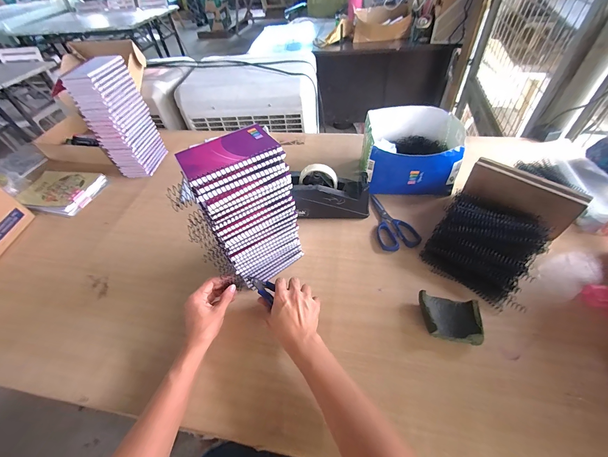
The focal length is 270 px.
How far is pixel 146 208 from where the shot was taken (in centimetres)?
73.6

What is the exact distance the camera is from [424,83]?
7.447 ft

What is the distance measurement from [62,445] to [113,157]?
141.2cm

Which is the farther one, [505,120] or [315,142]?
[505,120]

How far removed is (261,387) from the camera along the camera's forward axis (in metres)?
0.425

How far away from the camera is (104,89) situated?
26.50 inches

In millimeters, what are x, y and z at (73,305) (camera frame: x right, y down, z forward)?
(-482, 160, 564)

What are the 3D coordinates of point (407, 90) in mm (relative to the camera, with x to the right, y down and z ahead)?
(905, -1207, 2362)

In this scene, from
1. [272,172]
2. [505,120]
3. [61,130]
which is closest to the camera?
[272,172]

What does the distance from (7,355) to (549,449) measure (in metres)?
0.874

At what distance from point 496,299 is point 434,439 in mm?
256

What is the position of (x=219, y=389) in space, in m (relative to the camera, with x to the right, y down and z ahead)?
(-0.133, 0.255, 0.427)

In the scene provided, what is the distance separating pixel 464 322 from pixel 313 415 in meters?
0.279

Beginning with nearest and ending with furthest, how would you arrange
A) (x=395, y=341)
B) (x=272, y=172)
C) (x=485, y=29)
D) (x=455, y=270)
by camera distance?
(x=272, y=172), (x=395, y=341), (x=455, y=270), (x=485, y=29)

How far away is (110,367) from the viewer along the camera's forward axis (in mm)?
464

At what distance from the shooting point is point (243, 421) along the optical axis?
40.2 centimetres

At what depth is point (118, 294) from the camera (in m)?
0.575

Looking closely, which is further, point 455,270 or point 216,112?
point 216,112

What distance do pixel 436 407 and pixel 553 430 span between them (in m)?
0.145

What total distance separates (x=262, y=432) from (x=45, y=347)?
0.439 metres

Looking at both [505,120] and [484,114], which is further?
[484,114]

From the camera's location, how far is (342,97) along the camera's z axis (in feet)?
7.994

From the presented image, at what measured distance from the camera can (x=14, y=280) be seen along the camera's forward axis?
63.9 centimetres
